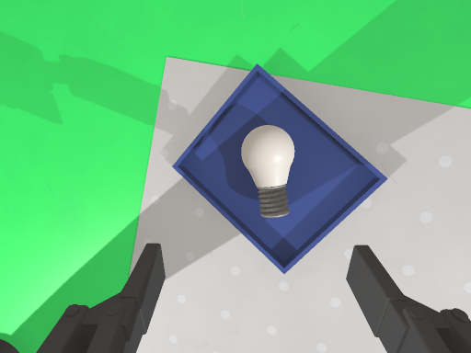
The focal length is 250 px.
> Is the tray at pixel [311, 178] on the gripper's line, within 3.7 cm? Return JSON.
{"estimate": false}
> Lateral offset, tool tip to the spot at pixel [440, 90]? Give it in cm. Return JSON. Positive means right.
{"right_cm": 15.8}
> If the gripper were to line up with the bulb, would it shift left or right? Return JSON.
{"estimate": "right"}
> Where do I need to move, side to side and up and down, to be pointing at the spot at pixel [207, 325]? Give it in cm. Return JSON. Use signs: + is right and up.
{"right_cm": -4.2, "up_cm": -16.3}
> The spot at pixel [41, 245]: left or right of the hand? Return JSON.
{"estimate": "left"}
